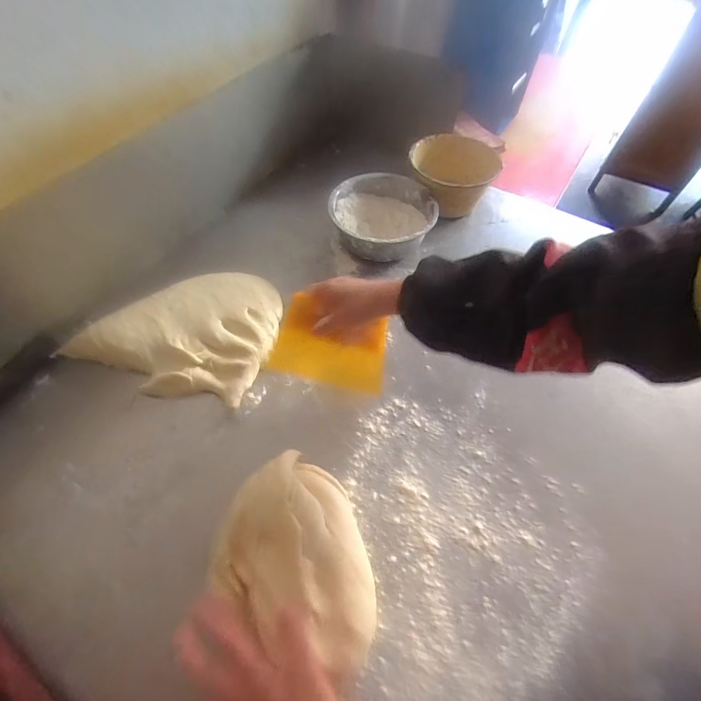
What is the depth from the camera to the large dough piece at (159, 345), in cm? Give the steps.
Edges: (69, 339), (260, 369)
Actual size across the view ≈ 29.3 cm
Apparent size = sqrt((260 - 69)^2 + (369 - 339)^2) = 193 px
Focal length ≈ 380 px
Distance from the camera = focal length * actual size / apparent size = 380 * 29.3 / 193 = 57.7 cm
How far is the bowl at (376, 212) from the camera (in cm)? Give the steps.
Edges: (328, 214), (438, 214)
Actual size across the view ≈ 19.6 cm
Apparent size = 438 - 328 = 110 px
Distance from the camera = focal length * actual size / apparent size = 380 * 19.6 / 110 = 67.7 cm
